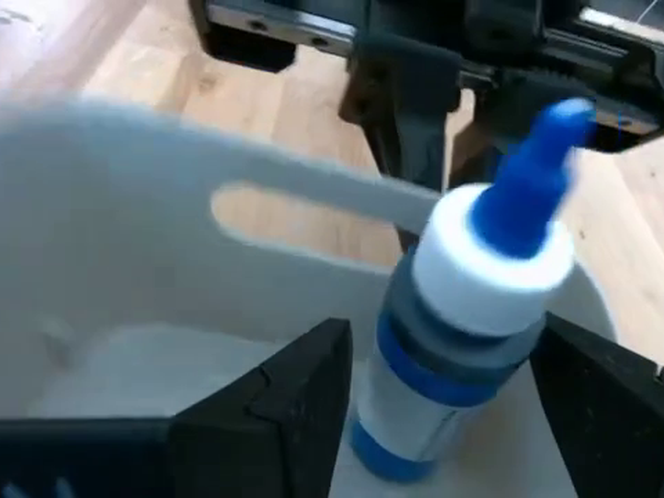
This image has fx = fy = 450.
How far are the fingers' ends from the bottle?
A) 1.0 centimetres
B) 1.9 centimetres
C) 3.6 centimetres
C)

